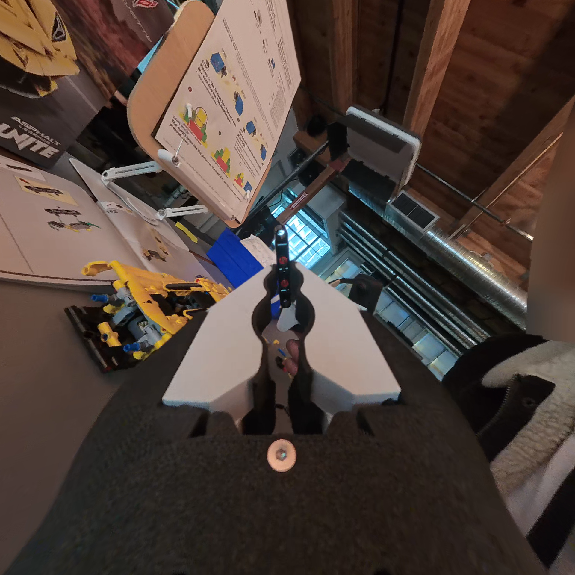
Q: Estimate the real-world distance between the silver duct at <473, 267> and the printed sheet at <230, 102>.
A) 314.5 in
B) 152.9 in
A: B
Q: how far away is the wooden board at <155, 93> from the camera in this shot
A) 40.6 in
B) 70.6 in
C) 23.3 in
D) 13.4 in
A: D
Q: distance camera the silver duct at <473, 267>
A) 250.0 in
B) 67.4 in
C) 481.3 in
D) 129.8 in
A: D
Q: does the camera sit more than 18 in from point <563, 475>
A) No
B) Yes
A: A
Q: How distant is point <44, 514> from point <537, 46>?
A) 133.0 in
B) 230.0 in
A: A
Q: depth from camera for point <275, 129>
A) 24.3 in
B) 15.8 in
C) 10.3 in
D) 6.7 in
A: A
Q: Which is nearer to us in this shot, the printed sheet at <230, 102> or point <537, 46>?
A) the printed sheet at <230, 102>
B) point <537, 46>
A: A
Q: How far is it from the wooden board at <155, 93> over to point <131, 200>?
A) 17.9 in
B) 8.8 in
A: B
